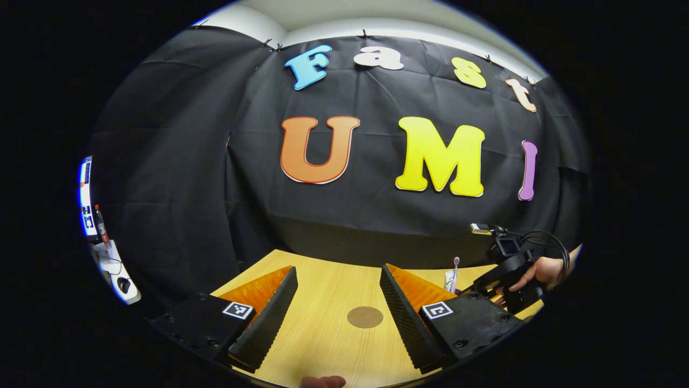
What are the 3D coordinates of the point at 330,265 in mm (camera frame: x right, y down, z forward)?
(-52, 304, 635)

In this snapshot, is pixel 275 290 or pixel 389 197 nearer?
pixel 275 290

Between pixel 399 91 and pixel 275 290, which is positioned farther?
pixel 399 91

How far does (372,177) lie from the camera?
597 millimetres

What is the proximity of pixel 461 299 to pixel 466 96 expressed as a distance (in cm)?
85.7

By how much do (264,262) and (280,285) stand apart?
575 millimetres

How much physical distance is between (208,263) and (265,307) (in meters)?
0.819

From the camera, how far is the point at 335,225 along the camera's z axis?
630 millimetres

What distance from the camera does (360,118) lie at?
1.938 feet

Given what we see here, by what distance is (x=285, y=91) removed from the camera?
0.629 meters

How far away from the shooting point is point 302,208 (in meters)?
0.642

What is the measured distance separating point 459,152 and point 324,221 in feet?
1.953

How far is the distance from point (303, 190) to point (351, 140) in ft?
0.902

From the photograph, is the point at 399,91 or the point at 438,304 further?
the point at 399,91

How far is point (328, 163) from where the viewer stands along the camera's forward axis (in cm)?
61.4

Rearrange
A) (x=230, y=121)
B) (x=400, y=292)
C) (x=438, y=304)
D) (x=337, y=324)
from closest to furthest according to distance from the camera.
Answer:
1. (x=438, y=304)
2. (x=400, y=292)
3. (x=337, y=324)
4. (x=230, y=121)

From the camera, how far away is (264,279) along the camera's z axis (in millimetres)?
110

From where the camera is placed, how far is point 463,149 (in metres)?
0.510

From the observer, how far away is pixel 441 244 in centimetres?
58.7

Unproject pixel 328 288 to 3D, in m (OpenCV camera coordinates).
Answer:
(-0.049, 0.333, 0.486)

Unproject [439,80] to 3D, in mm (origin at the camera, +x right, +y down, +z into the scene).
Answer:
(421, -586, 497)

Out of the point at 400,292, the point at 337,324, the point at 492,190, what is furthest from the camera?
the point at 492,190

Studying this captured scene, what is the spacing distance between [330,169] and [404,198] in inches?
11.39
